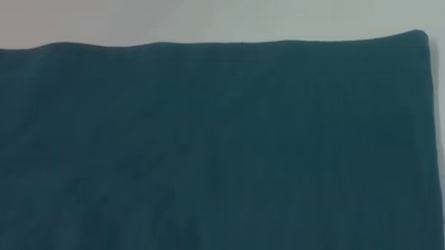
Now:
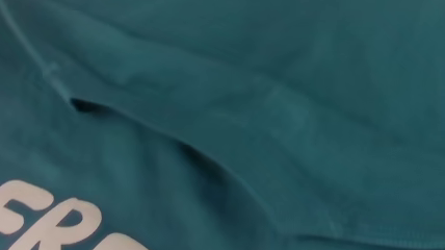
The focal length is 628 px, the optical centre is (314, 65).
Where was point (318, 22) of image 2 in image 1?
[61, 222]
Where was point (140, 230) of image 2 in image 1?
out of view
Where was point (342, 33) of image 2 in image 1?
[90, 229]
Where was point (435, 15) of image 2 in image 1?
[195, 179]
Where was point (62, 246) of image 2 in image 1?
out of view
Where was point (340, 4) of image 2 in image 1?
[87, 194]
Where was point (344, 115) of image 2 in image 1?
out of view
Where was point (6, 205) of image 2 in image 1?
out of view
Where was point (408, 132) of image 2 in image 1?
out of view
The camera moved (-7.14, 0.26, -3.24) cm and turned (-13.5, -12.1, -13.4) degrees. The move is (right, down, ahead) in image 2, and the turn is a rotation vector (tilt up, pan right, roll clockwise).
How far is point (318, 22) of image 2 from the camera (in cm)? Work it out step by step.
In image 1: (61, 222)
Lens distortion: small
Without the rotation = (61, 222) rotated by (13.5, 12.1, 13.4) degrees = (198, 24)
Shift in x = 198 - 318 = -120 px
Pixels from centre = 198 - 314 = -116 px
Depth = (focal length * move right - pixels from centre * move ahead) / shift = (628 * (-7.14) - (-116) * (-3.24)) / (-120) = (-4483.92 - 375.84) / (-120) = -4859.76 / (-120) = 40.5 cm
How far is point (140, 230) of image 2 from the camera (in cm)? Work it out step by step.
In image 1: out of view, so can't triangulate
Depth by eye: about 33.0 cm
